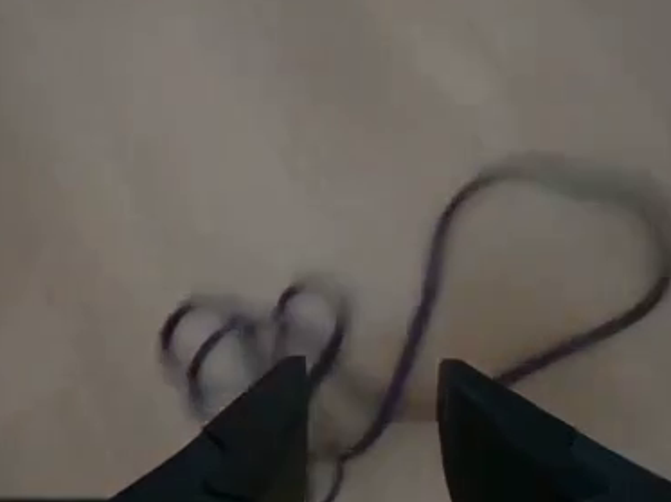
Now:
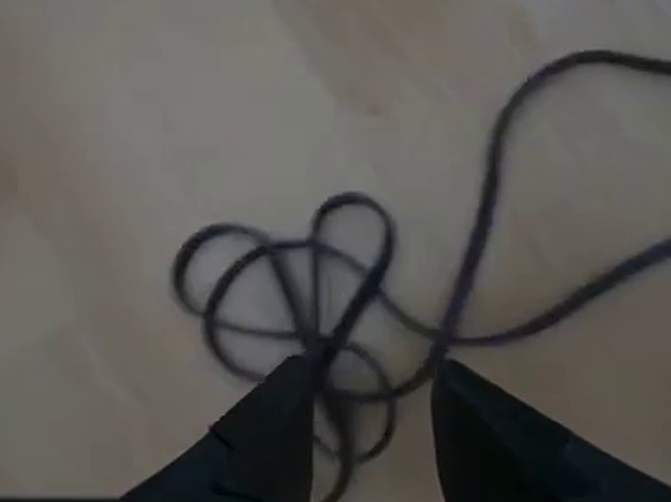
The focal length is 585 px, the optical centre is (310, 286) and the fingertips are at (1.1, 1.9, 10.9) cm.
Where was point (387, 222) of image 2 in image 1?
[339, 308]
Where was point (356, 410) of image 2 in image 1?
[313, 467]
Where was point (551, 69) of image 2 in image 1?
[482, 183]
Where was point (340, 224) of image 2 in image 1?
[300, 307]
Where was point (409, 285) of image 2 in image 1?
[358, 361]
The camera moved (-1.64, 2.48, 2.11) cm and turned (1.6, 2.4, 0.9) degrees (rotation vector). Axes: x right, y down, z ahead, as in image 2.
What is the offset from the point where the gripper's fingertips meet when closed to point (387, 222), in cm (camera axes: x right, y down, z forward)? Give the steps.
Match in image 1: (339, 308)
Lens distortion: small
Corrected for the turn = (339, 308) rotated by (-1.6, -2.4, -0.9) degrees = (315, 324)
Shift in y = 324 - 222 = 102 px
Pixels from centre = 324 - 286 = 38 px
Depth = (focal length * move down - pixels from centre * move ahead) / shift = (585 * 2.48 - 38 * 2.11) / 102 = (1450.8 - 80.18) / 102 = 1370.62 / 102 = 13.4 cm
Right of the camera = (x - centre x) * depth / focal length = (387 - 310) * 13.4 / 585 = 1.8 cm
Down from the camera = (y - centre y) * depth / focal length = (222 - 286) * 13.4 / 585 = -1.5 cm
Offset = (right, down, depth) - fingertips = (1.8, -1.5, 13.4) - (1.1, 1.9, 10.9) = (0.7, -3.4, 2.5) cm
Would the fingertips close on that exact spot? no
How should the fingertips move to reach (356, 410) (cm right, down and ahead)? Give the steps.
Match in image 1: (313, 467)
Lens distortion: small
Corrected for the turn = (313, 467) rotated by (-1.6, -2.4, -0.9) degrees = (291, 485)
Shift in y = 485 - 410 = 75 px
Pixels from centre = 485 - 286 = 199 px
Depth = (focal length * move down - pixels from centre * move ahead) / shift = (585 * 2.48 - 199 * 2.11) / 75 = (1450.8 - 419.89) / 75 = 1030.91 / 75 = 13.7 cm
Right of the camera = (x - centre x) * depth / focal length = (356 - 310) * 13.7 / 585 = 1.1 cm
Down from the camera = (y - centre y) * depth / focal length = (410 - 286) * 13.7 / 585 = 2.9 cm
Offset = (right, down, depth) - fingertips = (1.1, 2.9, 13.7) - (1.1, 1.9, 10.9) = (0.0, 1.0, 2.8) cm
Would the fingertips close on that exact spot? no
